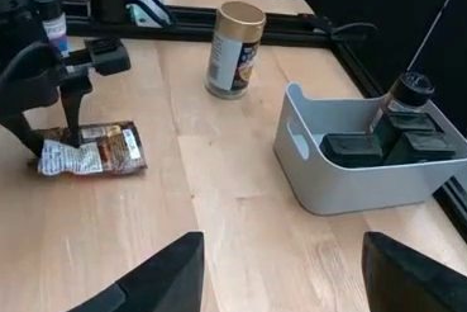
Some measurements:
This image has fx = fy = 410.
[request] Which direction, right or left, gets the black lid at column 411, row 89 over to the grey bin at column 333, row 188?
[reply] left
[request] Which direction on screen, down or up, brings the black lid to the grey bin at column 333, row 188?
[reply] down
[request] Fingers open to 20 mm. Is the black lid narrow enough for them? Return a boolean.
[reply] False
